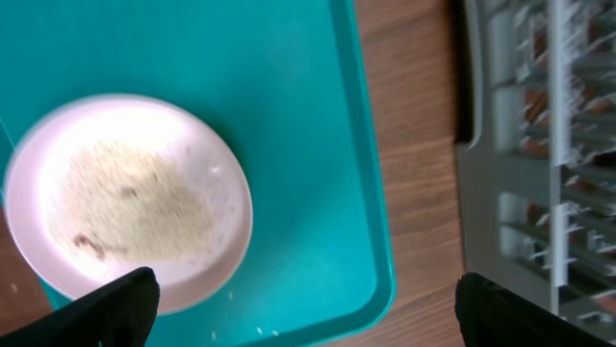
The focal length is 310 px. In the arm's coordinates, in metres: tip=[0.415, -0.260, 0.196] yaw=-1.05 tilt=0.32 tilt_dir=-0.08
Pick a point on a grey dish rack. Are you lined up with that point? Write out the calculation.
Grey dish rack: at (535, 155)
Where the gripper would land: (269, 170)
Gap right in the picture ≈ 0.189 m
Gap up in the picture ≈ 0.022 m
Picture right, in the arm's axes = (cos(yaw), sin(yaw)) = (cos(-1.05), sin(-1.05)) = (0.498, -0.867)
Picture up, in the arm's axes = (-sin(yaw), cos(yaw)) = (0.867, 0.498)
Move = gap right × picture right + gap up × picture up = 0.189 × (0.498, -0.867) + 0.022 × (0.867, 0.498) = (0.113, -0.153) m
Target = tip + move = (0.415, -0.260) + (0.113, -0.153) = (0.528, -0.413) m
Distance to move = √(0.113² + (-0.153)²) = 0.190 m
Lined up (within 0.02 m)? 0.190 ≥ 0.02, so no
